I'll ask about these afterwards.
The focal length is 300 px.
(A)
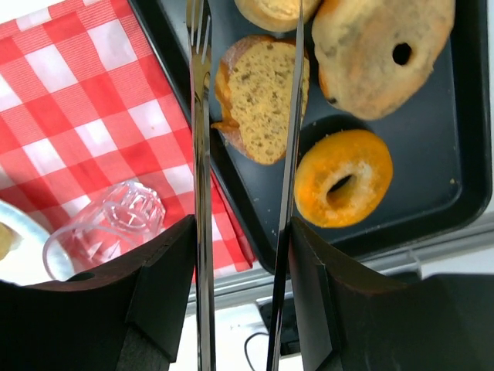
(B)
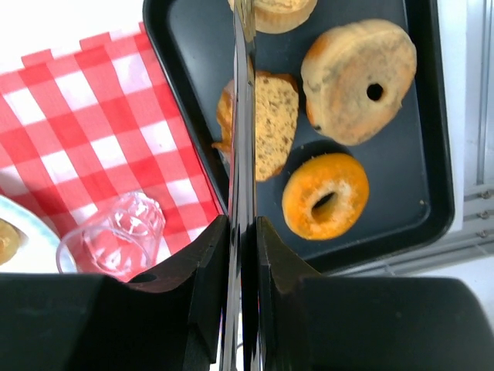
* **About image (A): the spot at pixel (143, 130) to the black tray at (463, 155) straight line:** 0.30 meters
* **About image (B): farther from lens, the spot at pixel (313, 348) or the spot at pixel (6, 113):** the spot at pixel (6, 113)
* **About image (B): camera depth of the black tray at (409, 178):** 0.34 meters
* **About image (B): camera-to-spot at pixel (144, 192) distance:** 0.33 meters
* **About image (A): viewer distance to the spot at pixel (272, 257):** 0.34 meters
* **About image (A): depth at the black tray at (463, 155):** 0.29 meters
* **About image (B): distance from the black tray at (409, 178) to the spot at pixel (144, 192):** 0.30 meters
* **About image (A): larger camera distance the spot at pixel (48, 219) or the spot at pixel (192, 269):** the spot at pixel (48, 219)
